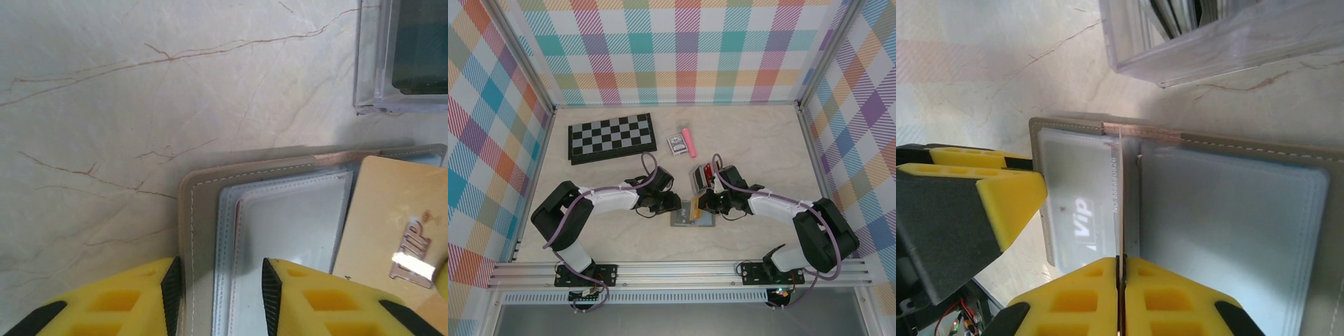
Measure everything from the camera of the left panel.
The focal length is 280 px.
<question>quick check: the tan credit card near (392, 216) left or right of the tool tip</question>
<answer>Right.</answer>
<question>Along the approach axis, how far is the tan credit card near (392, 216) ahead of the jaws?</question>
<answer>22 millimeters.</answer>
